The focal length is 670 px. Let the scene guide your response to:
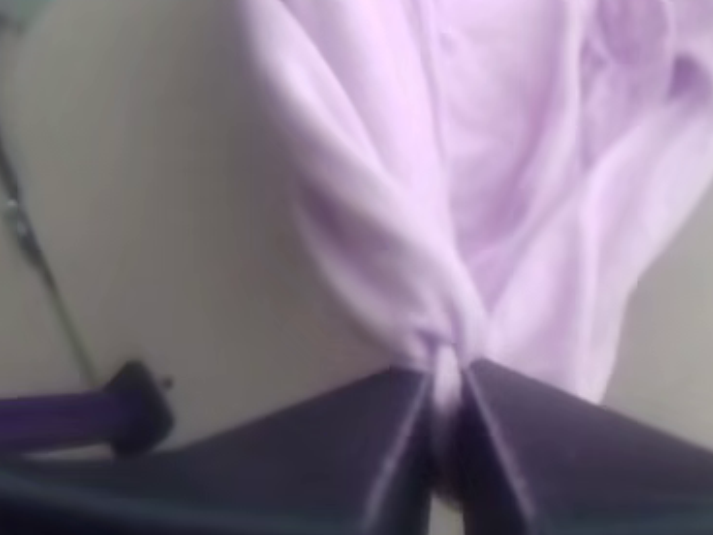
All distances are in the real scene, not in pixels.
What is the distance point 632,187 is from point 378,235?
0.422ft

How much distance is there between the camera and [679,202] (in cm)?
20.6

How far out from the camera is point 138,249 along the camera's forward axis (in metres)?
0.36

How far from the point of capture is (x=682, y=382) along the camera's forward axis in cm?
23.7

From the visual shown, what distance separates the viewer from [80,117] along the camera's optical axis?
396 mm

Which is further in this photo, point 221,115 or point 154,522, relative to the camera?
point 221,115

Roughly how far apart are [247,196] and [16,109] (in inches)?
9.16

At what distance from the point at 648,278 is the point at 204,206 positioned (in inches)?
8.68

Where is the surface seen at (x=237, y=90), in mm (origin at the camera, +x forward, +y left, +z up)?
(339, 64, 92)

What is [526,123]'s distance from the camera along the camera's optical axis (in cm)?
21.8

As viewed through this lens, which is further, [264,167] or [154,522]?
[264,167]

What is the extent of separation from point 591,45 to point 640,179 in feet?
0.18

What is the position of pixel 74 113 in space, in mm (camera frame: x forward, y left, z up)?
(399, 186, 95)

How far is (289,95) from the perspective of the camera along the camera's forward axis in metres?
0.12

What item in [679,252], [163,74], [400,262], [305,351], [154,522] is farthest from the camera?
[163,74]

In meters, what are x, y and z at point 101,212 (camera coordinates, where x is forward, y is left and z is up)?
(0.378, 0.153, 0.030)

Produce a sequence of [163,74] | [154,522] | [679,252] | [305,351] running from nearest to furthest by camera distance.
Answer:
[154,522] < [679,252] < [305,351] < [163,74]

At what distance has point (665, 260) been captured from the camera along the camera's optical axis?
24.3cm

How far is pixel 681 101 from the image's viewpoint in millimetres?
208

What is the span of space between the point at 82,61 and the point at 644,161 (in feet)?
1.17

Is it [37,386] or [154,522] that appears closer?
[154,522]

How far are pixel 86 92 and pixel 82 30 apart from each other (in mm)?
49

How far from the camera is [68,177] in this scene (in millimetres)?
396
